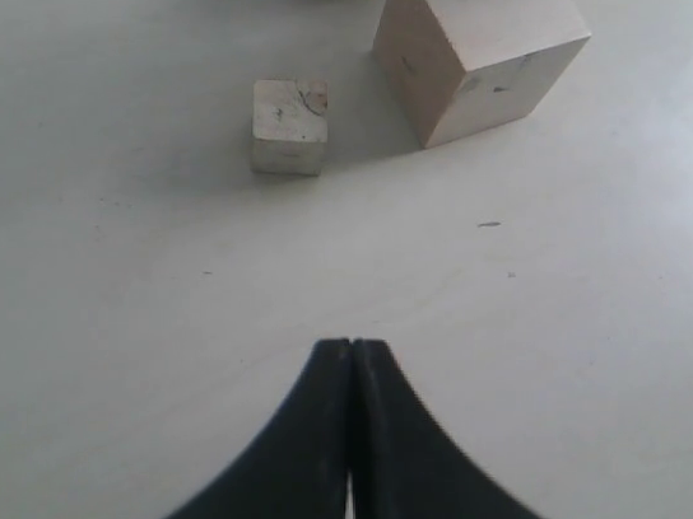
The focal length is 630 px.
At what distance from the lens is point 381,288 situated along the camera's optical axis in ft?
1.136

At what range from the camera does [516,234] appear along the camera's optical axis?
37.0cm

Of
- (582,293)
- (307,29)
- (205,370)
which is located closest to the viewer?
(205,370)

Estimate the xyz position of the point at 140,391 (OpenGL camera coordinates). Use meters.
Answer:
(-0.099, -0.063, -0.310)

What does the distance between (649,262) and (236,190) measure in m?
0.248

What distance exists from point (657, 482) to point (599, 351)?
0.228ft

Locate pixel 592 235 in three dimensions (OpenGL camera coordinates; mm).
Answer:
(148, 14, -378)

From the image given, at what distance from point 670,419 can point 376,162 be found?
0.703ft

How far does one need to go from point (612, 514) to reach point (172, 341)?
23.6 centimetres

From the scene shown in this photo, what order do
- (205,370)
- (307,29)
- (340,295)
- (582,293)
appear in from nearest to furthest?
(205,370) → (340,295) → (582,293) → (307,29)

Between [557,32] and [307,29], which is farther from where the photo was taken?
[307,29]

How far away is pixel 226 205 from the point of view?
349mm

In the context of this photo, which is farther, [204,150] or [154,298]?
[204,150]

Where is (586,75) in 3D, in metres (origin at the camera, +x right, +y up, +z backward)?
(0.163, 0.125, -0.421)

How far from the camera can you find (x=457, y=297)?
35.1 centimetres

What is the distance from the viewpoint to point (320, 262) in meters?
0.346

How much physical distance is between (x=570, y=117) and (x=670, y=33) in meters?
0.119

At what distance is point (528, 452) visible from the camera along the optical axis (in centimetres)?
32.8

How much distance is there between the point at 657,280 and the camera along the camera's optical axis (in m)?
0.374

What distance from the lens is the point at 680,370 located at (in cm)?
35.6

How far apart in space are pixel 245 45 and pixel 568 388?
27.8 centimetres

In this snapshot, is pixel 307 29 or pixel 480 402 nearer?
pixel 480 402

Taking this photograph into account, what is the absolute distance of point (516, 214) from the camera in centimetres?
37.5
